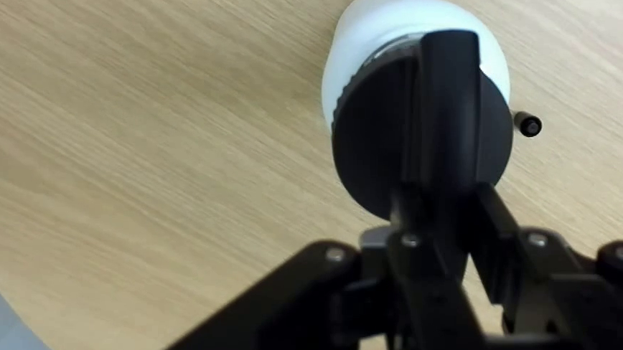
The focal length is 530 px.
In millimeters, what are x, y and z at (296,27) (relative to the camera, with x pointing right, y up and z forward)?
(-12, 121, 430)

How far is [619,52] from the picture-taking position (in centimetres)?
41.8

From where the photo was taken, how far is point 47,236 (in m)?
0.518

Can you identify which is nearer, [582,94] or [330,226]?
[582,94]

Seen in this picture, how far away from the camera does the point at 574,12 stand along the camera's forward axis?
1.345 ft

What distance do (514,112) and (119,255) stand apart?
0.390 meters

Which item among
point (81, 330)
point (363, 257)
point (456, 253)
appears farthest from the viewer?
point (81, 330)

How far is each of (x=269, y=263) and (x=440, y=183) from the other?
37.6 centimetres

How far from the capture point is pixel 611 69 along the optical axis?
0.424m

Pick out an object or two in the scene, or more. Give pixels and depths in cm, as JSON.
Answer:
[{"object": "lid", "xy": [370, 130], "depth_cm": 21.8}, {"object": "small black marker cap", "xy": [527, 124], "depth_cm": 42.1}]

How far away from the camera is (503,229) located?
133 millimetres

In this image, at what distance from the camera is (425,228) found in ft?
0.442

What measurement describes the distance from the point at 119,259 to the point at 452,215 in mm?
436

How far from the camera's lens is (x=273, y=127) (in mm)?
463

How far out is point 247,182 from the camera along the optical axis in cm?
48.4

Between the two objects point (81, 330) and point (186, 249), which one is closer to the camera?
point (186, 249)

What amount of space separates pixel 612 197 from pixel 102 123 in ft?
1.513

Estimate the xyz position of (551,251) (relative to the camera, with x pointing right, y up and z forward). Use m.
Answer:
(0.056, -0.018, 0.120)
